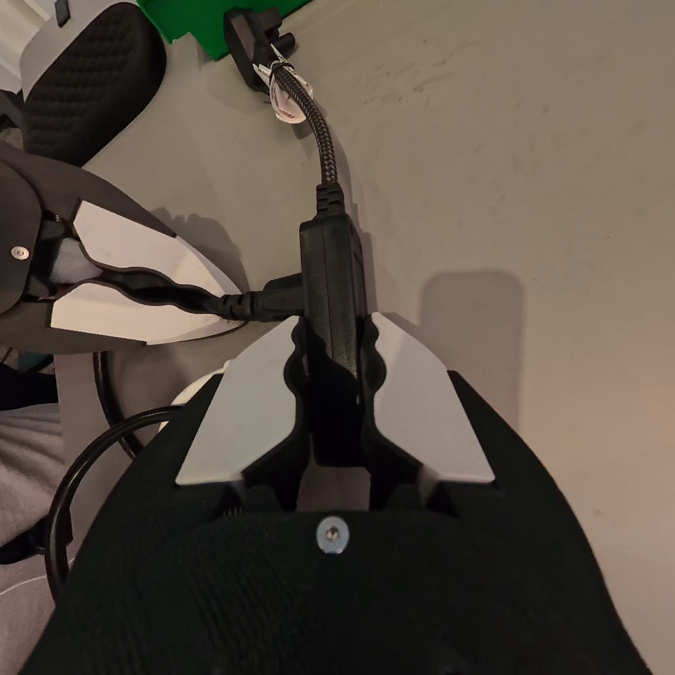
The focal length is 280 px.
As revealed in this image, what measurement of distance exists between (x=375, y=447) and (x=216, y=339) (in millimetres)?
160

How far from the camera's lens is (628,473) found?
11.7cm

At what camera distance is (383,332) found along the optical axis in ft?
0.379

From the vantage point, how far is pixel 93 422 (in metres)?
0.226

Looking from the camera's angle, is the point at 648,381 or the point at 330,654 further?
the point at 648,381

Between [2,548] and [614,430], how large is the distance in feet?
1.354

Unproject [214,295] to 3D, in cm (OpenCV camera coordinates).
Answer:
(-7.4, -2.5, 17.0)

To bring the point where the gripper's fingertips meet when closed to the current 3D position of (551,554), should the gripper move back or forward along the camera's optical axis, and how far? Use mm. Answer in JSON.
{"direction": "back", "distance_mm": 95}

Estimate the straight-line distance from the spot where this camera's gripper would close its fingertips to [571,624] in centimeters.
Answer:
12.0

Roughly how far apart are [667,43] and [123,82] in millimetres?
374

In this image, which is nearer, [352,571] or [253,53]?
[352,571]

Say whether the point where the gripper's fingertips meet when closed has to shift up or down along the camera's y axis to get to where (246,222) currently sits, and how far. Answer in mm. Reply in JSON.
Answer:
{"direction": "up", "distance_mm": 77}

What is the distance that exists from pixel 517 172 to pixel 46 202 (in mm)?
231

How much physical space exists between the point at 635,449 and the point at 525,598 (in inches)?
4.77

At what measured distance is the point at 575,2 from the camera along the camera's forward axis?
0.151 m

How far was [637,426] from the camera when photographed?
4.66 inches

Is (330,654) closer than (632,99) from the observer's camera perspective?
Yes

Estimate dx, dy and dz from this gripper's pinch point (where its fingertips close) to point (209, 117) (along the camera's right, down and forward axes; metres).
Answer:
(-0.105, -0.176, 0.089)

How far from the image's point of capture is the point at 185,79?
0.252m

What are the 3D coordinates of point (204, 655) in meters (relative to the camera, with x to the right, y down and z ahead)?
(-0.018, 0.043, 0.038)

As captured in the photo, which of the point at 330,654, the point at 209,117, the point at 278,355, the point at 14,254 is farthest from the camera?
the point at 209,117

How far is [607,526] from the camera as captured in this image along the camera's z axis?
117 mm

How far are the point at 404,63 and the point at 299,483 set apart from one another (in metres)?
0.267

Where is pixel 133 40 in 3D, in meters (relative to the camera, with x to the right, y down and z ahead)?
(-0.182, -0.265, 0.253)

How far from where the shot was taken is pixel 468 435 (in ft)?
0.239

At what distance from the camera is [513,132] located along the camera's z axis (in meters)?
0.153

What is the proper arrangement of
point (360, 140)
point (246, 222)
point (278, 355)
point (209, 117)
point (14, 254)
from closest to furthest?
point (278, 355) < point (14, 254) < point (360, 140) < point (246, 222) < point (209, 117)
